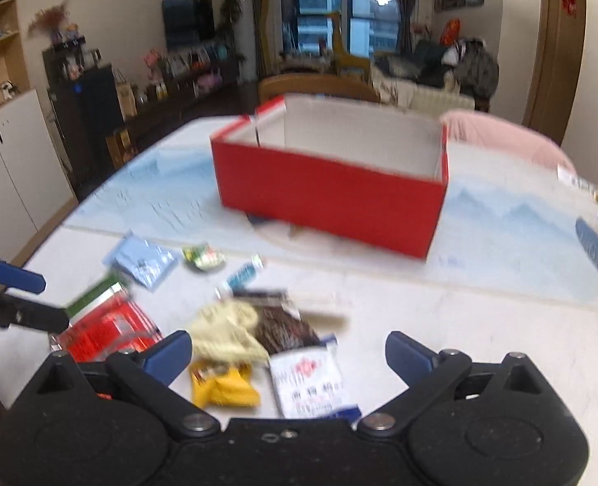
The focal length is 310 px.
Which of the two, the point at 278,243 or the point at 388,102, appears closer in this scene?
the point at 278,243

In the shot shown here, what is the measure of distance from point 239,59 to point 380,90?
10.651 ft

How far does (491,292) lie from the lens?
30.1 cm

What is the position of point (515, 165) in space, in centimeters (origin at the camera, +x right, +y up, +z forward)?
(50.1, 18.8, 56.5)

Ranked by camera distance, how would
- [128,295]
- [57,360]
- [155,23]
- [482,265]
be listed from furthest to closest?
[155,23] > [482,265] > [128,295] > [57,360]

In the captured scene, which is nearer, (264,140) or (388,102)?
(264,140)

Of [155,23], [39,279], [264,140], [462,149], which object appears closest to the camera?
[39,279]

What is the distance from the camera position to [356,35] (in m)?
3.988

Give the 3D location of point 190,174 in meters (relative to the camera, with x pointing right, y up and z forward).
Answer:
(-0.190, 0.124, 0.511)

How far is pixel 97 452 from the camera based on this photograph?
0.121 ft

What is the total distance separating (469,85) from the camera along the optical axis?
64.64 inches

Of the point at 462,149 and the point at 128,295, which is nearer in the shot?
the point at 128,295

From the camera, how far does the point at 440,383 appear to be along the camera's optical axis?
69 mm

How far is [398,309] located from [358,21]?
5079mm

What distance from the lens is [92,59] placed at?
172.7cm

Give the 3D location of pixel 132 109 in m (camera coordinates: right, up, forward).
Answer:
(-1.473, 1.220, 2.276)

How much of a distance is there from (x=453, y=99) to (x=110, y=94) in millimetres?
2550

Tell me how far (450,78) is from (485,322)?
2.051m

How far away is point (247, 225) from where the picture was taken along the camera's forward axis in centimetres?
39.6

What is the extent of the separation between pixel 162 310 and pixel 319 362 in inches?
6.80

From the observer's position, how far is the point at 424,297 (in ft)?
0.992

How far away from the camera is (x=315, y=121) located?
1.646ft

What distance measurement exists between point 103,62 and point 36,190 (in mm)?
1432
